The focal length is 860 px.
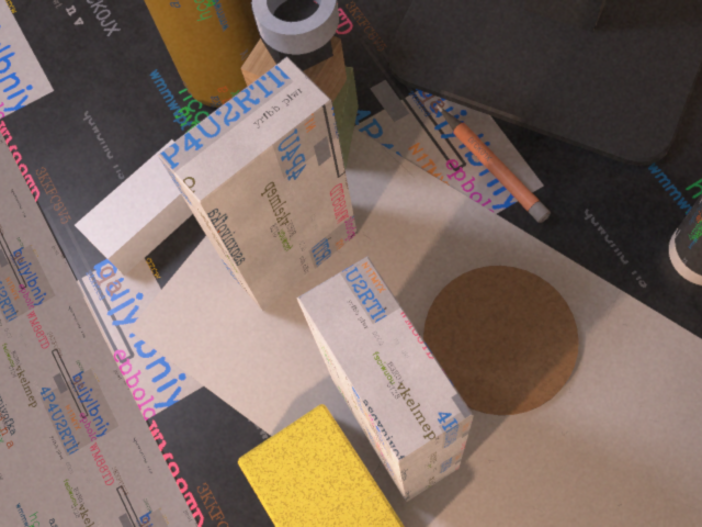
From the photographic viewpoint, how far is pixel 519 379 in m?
0.555

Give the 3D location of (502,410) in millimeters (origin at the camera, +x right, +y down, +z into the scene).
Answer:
(98, 94, 549)

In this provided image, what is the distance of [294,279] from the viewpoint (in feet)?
1.921

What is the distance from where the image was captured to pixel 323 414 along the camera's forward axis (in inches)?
20.75

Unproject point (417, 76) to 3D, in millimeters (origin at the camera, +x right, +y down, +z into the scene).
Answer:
(49, -139, 636)

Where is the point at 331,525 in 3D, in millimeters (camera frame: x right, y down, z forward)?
(-11, 154, 503)

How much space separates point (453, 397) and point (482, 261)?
0.224 metres

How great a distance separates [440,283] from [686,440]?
0.612 ft

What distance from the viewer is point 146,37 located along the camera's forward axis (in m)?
0.680

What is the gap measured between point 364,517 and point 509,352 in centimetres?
14.4

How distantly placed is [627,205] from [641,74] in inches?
4.04

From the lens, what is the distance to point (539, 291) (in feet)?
1.887

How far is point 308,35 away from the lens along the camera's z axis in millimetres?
489

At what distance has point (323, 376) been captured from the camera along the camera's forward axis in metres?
0.571

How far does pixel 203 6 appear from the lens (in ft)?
1.760

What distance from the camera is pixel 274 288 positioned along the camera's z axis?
1.879 feet
